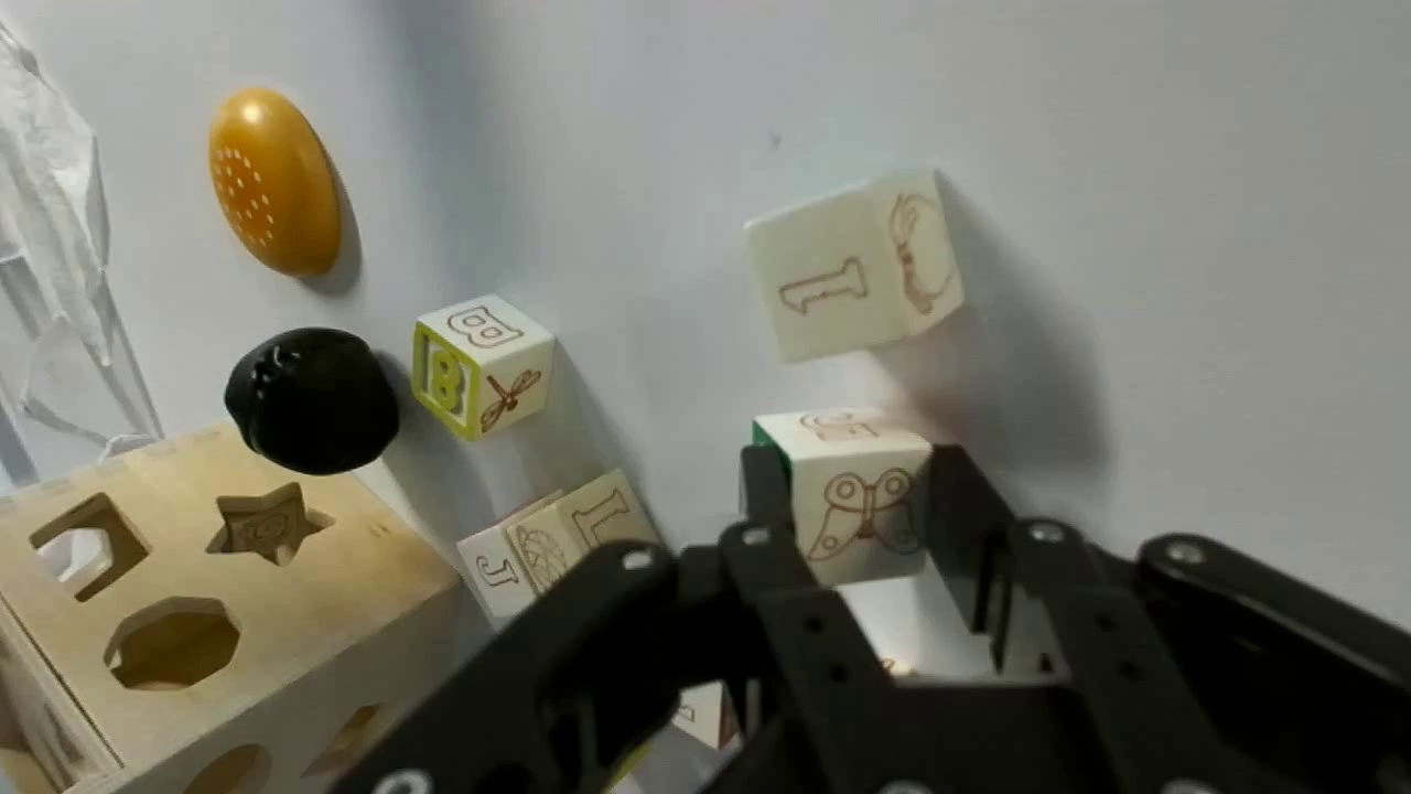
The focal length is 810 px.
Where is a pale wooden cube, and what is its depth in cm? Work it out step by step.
Location: (850, 251)
Edge pixels: (763, 296), (949, 241)
Size in the image = √((949 - 763)² + (296 - 241)²) = 194 px
Real size ≈ 4.0 cm
Distance from the camera = focal length × real size / size in the image = 810 × 4.0 / 194 = 16.7 cm
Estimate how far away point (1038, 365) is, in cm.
17.0
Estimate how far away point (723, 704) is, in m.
0.225
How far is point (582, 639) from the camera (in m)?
0.101
